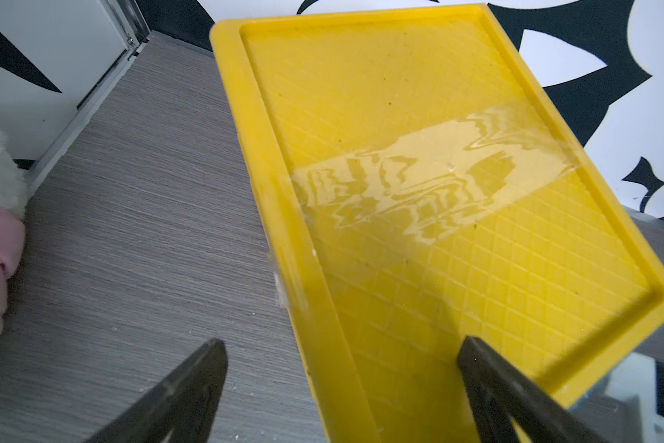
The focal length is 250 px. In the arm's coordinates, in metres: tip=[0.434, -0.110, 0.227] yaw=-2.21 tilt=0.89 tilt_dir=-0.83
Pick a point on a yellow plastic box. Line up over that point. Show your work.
Yellow plastic box: at (446, 220)
Going straight down, the gripper lands at: (337, 353)
Offset right in the picture ≈ 0.049 m
Offset up in the picture ≈ 0.051 m
Picture right, in the arm's axes = (cos(yaw), sin(yaw)) = (cos(-2.21), sin(-2.21)) = (-0.597, -0.803)
Picture up, in the arm's axes = (-sin(yaw), cos(yaw)) = (0.803, -0.597)
Move = offset right × picture right + offset up × picture up = 0.049 × (-0.597, -0.803) + 0.051 × (0.803, -0.597) = (0.012, -0.070) m
Target = tip + move = (0.434, -0.110) + (0.012, -0.070) = (0.446, -0.180) m
Distance to move = √(0.012² + (-0.070)²) = 0.071 m
Lined up before moving (within 0.02 m)? 0.071 ≥ 0.02, so no
